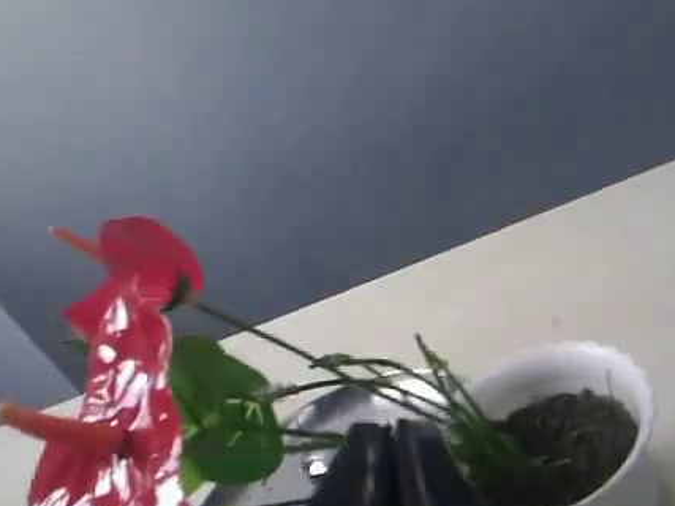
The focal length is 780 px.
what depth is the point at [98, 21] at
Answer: 105.8 cm.
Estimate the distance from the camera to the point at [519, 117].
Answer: 99.7 cm.
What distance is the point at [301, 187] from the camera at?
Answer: 112.2 cm.
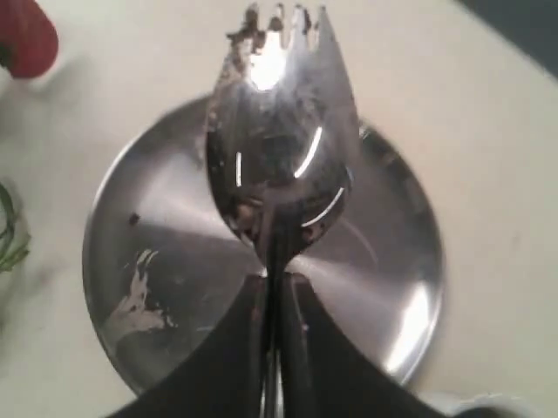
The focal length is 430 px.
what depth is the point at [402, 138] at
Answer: 37.1 cm.
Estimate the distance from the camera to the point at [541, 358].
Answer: 35.5 cm.
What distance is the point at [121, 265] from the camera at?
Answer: 29.2 cm.
